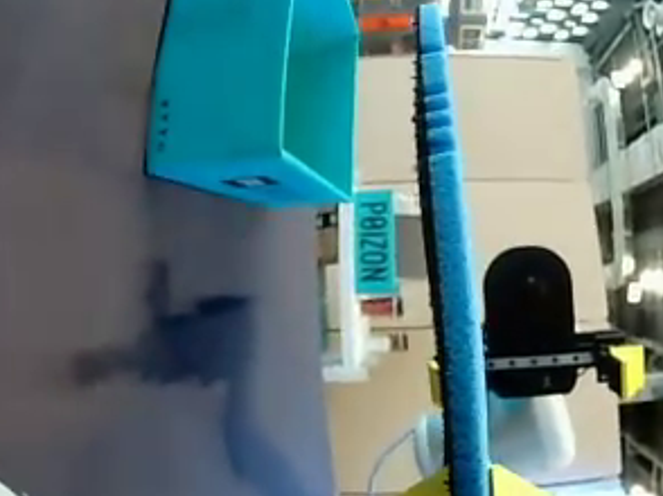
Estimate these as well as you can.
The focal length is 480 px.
closest between the insole located at 456,321 and pixel 616,465: the insole located at 456,321
pixel 377,280 distance from viewpoint: 1.82 meters
depth to pixel 204,400: 0.52 meters
measured depth of pixel 136,149: 0.41 meters
